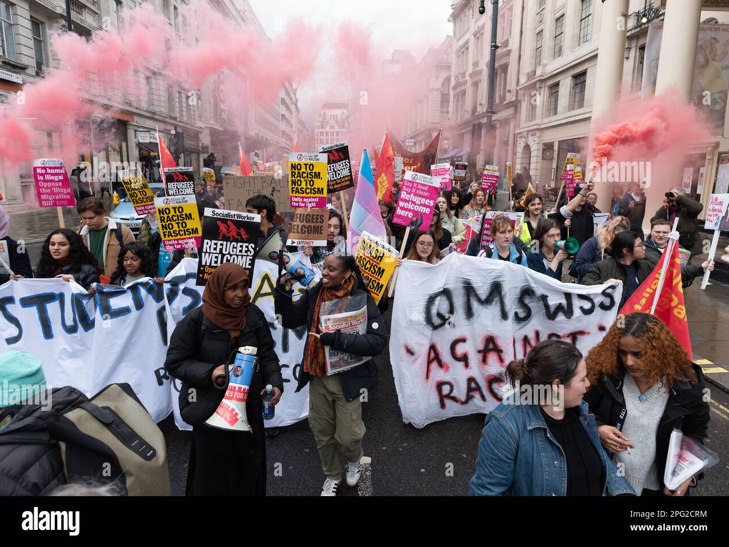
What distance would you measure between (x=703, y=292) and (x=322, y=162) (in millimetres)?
7918

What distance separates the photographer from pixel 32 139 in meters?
14.1

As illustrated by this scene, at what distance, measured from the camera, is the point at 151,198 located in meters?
6.90

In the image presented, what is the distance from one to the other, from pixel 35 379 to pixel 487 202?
11629 mm

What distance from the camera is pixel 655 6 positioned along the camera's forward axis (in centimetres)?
1552

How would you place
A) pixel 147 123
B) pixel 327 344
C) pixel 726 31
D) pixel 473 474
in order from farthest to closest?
pixel 147 123, pixel 726 31, pixel 473 474, pixel 327 344

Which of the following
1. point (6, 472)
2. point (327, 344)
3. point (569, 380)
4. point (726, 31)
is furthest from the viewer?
point (726, 31)

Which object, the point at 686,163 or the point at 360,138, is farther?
the point at 360,138

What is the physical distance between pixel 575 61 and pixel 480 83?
1673cm

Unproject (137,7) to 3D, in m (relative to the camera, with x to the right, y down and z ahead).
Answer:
(-13.69, -16.02, 27.32)

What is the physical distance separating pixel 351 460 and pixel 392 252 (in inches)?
66.6

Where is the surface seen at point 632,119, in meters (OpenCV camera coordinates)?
(6.78, -3.89, 11.44)

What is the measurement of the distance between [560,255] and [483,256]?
0.75 meters

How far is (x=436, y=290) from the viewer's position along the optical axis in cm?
408

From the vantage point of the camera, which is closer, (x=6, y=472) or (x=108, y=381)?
(x=6, y=472)

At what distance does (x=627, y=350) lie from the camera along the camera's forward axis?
227 centimetres

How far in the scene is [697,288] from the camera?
8936 mm

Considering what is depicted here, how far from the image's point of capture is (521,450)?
5.77 ft

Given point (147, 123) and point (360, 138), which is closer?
point (147, 123)

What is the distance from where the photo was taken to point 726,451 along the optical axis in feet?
12.1

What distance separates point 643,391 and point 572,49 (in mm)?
25877

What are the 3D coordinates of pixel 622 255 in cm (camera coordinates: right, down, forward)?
(243, -17, 426)

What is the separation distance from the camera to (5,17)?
19.3 metres
